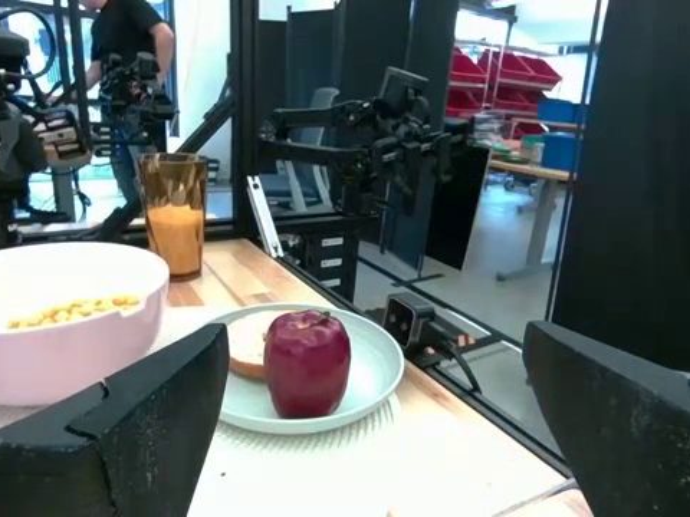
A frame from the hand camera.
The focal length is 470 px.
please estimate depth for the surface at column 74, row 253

It's roughly 17.5 inches from the lens.

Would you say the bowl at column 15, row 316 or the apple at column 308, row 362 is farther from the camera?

The farther one is the bowl.

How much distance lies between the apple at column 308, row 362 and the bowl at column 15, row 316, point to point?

Straight line: 11.3 inches.

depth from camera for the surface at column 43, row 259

17.0 inches or so.

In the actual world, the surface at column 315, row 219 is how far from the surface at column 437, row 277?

It's about 101.6 inches.

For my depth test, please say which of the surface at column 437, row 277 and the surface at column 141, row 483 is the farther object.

The surface at column 437, row 277 is deeper.

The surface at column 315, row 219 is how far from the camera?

Estimated at 36.1 inches.

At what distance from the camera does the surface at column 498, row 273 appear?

Estimated at 139.9 inches.

